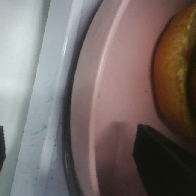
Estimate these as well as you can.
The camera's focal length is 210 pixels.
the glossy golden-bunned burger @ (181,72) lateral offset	Right: 8.0 cm
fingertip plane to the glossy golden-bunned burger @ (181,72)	4.3 cm
